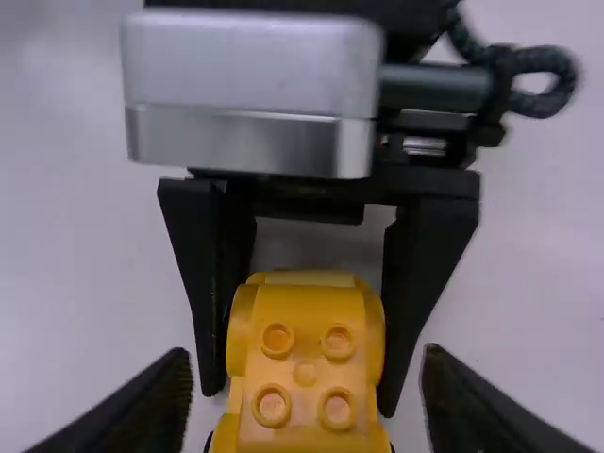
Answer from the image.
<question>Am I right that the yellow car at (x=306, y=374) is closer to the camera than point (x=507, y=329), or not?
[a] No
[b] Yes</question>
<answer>b</answer>
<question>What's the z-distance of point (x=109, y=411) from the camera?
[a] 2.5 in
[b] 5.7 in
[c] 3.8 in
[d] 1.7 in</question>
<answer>a</answer>
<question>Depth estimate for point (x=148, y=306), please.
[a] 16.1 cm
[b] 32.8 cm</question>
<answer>a</answer>
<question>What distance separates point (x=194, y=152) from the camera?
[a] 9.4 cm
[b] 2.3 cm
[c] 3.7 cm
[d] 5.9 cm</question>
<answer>a</answer>
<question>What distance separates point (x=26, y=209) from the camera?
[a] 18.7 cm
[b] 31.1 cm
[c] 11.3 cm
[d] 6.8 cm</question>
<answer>a</answer>
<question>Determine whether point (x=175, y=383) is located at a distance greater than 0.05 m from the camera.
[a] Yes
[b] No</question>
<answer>a</answer>
